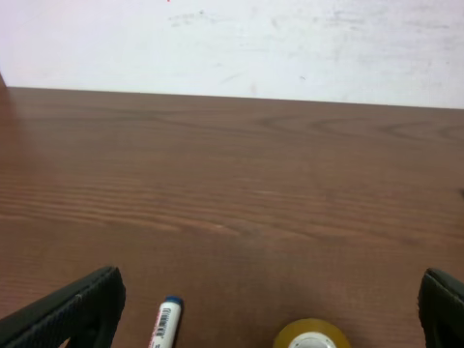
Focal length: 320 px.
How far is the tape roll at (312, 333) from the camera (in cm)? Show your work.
True size ~ 4.3 cm
Opposite edges: (279, 333), (342, 333)
Size in the image = 342 - 279 = 63 px
Distance from the camera = focal length * true size / size in the image = 320 * 4.3 / 63 = 21.8 cm
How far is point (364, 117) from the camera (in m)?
0.535
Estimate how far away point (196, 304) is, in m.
0.250
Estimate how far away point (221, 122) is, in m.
0.511
